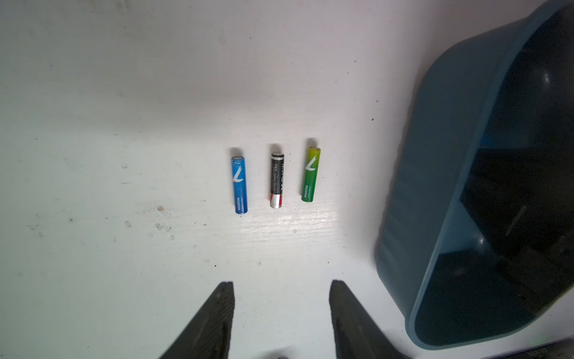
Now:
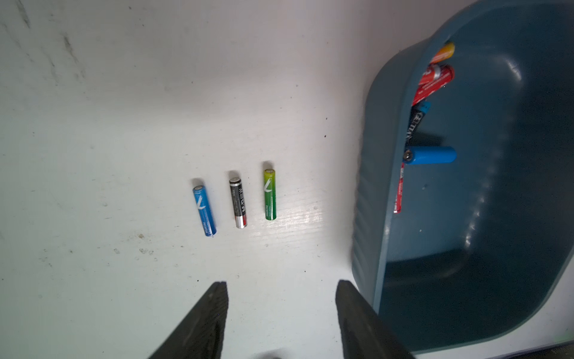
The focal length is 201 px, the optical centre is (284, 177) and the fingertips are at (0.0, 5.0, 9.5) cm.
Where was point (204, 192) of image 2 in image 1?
[243, 164]
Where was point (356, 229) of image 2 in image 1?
[390, 219]
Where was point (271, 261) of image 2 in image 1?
[296, 249]
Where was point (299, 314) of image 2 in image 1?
[314, 309]
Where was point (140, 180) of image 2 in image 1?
[171, 142]
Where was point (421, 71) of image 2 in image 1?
[518, 48]
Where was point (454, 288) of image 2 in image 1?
[468, 286]
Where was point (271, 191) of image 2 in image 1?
[314, 170]
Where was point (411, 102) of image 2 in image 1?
[502, 79]
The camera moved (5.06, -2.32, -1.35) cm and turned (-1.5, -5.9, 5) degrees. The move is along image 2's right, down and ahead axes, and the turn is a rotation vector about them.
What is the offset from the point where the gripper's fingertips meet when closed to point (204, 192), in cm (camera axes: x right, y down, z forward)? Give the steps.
Match in image 1: (243, 164)
Lens distortion: small
Without the rotation = (243, 164) rotated by (1.5, 5.9, -5) degrees = (263, 162)
Disparity in x = 263 - 204 = 59 px
Pixels from centre = 263 - 284 = -21 px
Depth = (focal length × move right - pixels from centre × move ahead) / disparity = (201 × 5.06 - (-21) × (-1.35)) / 59 = (1017.06 - 28.35) / 59 = 988.71 / 59 = 16.8 cm
Right of the camera = (x - centre x) × depth / focal length = (204 - 284) × 16.8 / 201 = -6.7 cm
Down from the camera = (y - centre y) × depth / focal length = (192 - 177) × 16.8 / 201 = 1.3 cm
Offset = (right, down, depth) - fingertips = (-6.7, 1.3, 16.8) - (0.0, 5.0, 9.5) = (-6.7, -3.7, 7.3) cm
Is that point where the fingertips would close? no
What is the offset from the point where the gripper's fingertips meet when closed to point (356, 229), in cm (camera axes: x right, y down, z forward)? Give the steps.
Match in image 1: (390, 219)
Lens distortion: small
Without the rotation = (390, 219) rotated by (1.5, 5.9, -5) degrees = (421, 205)
Disparity in x = 421 - 356 = 65 px
Pixels from centre = 421 - 284 = 137 px
Depth = (focal length × move right - pixels from centre × move ahead) / disparity = (201 × 5.06 - 137 × (-1.35)) / 65 = (1017.06 - (-184.95)) / 65 = 1202.01 / 65 = 18.5 cm
Right of the camera ≈ 6.6 cm
Down from the camera ≈ 4.5 cm
Offset = (right, down, depth) - fingertips = (6.6, 4.5, 18.5) - (0.0, 5.0, 9.5) = (6.6, -0.5, 9.0) cm
Is that point where the fingertips would close? no
